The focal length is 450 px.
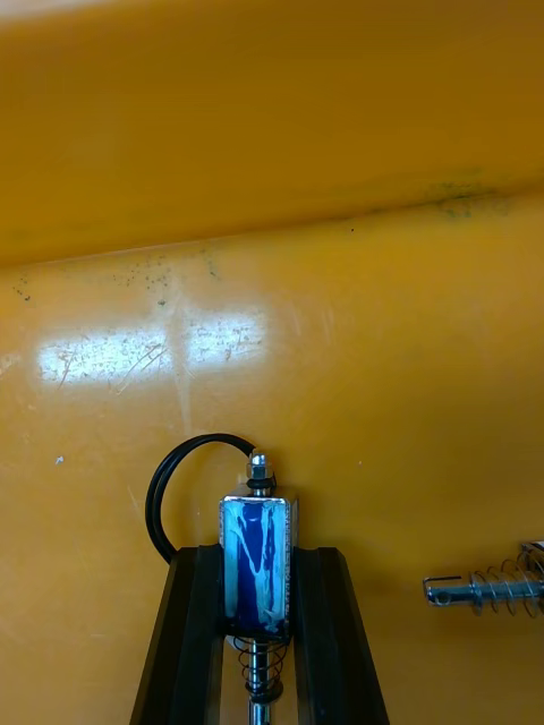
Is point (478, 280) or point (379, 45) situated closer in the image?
point (379, 45)

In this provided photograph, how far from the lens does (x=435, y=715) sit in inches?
3.84

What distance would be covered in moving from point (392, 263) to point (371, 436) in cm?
4.3

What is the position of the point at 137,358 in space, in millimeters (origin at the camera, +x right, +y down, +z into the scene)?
(-32, 2, 115)

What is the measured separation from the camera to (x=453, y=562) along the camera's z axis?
10.1 centimetres

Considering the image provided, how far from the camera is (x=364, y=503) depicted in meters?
0.104

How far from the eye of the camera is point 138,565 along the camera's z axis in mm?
109

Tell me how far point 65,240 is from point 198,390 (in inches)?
1.98

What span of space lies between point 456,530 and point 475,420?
26mm

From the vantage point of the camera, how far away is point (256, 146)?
8.2cm

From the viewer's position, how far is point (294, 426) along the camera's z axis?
10.9cm

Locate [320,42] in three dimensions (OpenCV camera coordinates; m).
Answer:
(0.008, -0.043, 0.061)

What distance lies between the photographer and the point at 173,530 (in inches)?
4.31

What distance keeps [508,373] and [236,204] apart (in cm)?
7.5

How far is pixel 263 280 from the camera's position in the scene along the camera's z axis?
0.374 feet

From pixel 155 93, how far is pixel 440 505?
10.1 centimetres

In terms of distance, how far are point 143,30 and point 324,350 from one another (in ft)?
0.244

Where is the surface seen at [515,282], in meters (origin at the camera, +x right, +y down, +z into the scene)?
(0.061, -0.017, 0.107)

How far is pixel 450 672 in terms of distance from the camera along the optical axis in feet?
0.322

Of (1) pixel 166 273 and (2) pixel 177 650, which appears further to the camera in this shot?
(1) pixel 166 273

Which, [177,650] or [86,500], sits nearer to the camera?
[177,650]
